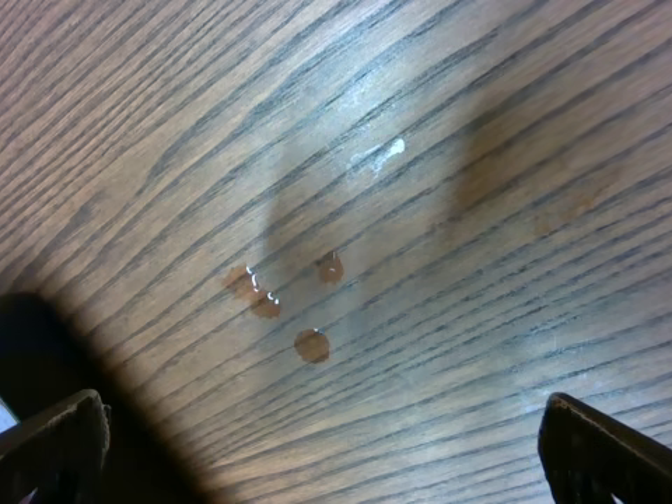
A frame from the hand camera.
- Is it the case that the point at [471, 321] lies farther from the camera than the point at [549, 419]?
- yes
- Is it the case that the point at [238, 55] lies farther from the camera than the point at [181, 437]?
- no
- If I drew a straight line from the point at [181, 437] to the point at [224, 115], how long would it be?
- It comes to 136 millimeters.
- Estimate how far from the lens the point at [538, 163] is.
- I'd estimate 134 millimeters.
- Compute the depth of the point at [224, 115] in camera coordinates.
- Its depth is about 147 millimeters.
- Could you estimate how far the point at [590, 381] is from the camera?
- 151 millimeters or so.
